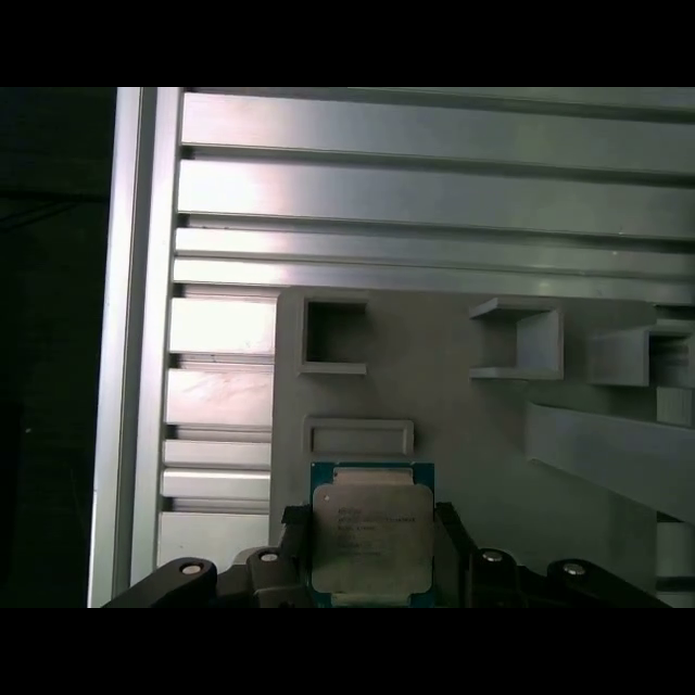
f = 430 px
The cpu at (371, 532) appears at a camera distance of 14.8 centimeters.
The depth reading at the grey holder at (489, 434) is 24.0 centimeters.
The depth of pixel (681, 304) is 25.4 centimeters.
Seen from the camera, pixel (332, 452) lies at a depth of 22.9 centimeters.
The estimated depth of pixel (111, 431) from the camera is 23.8 centimeters.
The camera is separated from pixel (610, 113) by 25.7 centimeters.
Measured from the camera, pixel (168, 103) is 24.5 centimeters away.
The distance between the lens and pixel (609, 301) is 24.6 centimeters.
